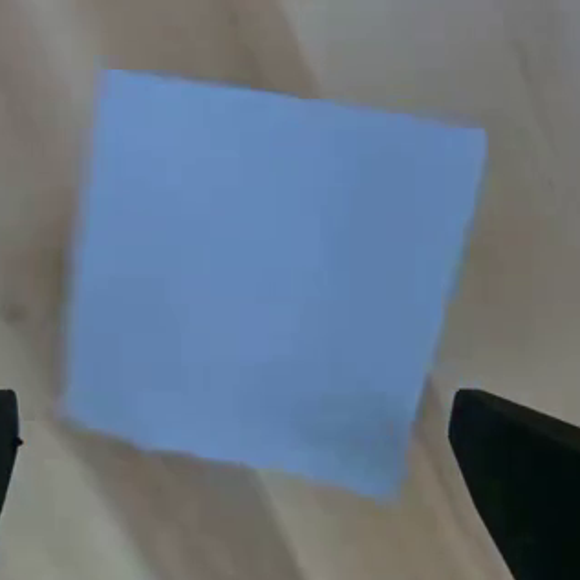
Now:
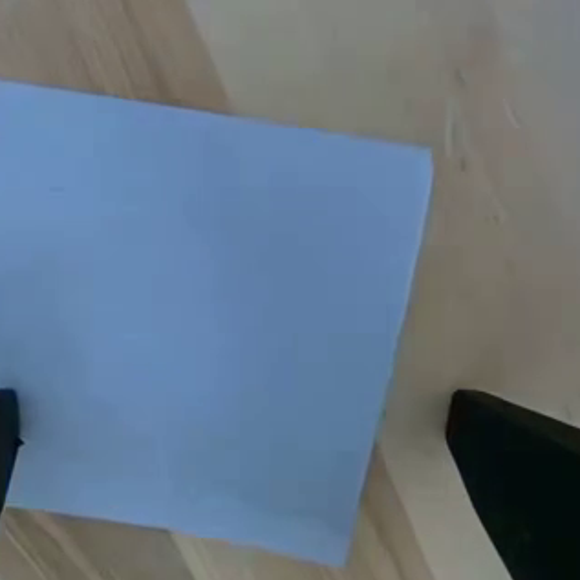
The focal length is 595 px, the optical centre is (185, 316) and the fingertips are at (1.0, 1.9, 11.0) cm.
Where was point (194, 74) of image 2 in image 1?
[283, 62]
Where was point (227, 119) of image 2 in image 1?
[307, 102]
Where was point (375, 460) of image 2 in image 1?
[427, 397]
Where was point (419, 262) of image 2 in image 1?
[469, 234]
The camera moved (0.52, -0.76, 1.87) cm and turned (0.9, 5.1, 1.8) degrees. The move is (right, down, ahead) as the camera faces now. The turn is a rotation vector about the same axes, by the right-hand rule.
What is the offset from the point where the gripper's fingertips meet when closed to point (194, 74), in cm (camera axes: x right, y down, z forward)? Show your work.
Match in image 1: (283, 62)
Lens distortion: small
With the camera's turn undone = (283, 62) rotated by (-0.9, -5.1, -1.8) degrees = (221, 73)
Shift in x = 221 − 194 = 27 px
Pixels from centre = 221 − 185 = 36 px
Depth = (focal length × move right − pixels from centre × move ahead) / shift = (595 × 0.52 − 36 × 1.87) / 27 = (309.4 − 67.32) / 27 = 242.08 / 27 = 9.0 cm
Right of the camera = (x − centre x) × depth / focal length = (194 − 185) × 9.0 / 595 = 0.1 cm
Down from the camera = (y − centre y) × depth / focal length = (74 − 316) × 9.0 / 595 = -3.7 cm
From the fingertips = (right, down, depth) − fingertips = (0.1, -3.7, 9.0) − (1.0, 1.9, 11.0) = (-0.9, -5.6, -2.0) cm
Would the fingertips close on that exact spot? no
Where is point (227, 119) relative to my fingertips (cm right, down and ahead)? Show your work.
Match in image 1: (307, 102)
Lens distortion: small
With the camera's turn undone = (307, 102) rotated by (-0.9, -5.1, -1.8) degrees = (246, 112)
Shift in x = 246 − 227 = 19 px
Pixels from centre = 246 − 185 = 61 px
Depth = (focal length × move right − pixels from centre × move ahead) / shift = (595 × 0.52 − 61 × 1.87) / 19 = (309.4 − 114.07) / 19 = 195.33 / 19 = 10.3 cm
Right of the camera = (x − centre x) × depth / focal length = (227 − 185) × 10.3 / 595 = 0.7 cm
Down from the camera = (y − centre y) × depth / focal length = (119 − 316) × 10.3 / 595 = -3.4 cm
From the fingertips = (right, down, depth) − fingertips = (0.7, -3.4, 10.3) − (1.0, 1.9, 11.0) = (-0.3, -5.3, -0.7) cm
Would the fingertips close on that exact spot? no
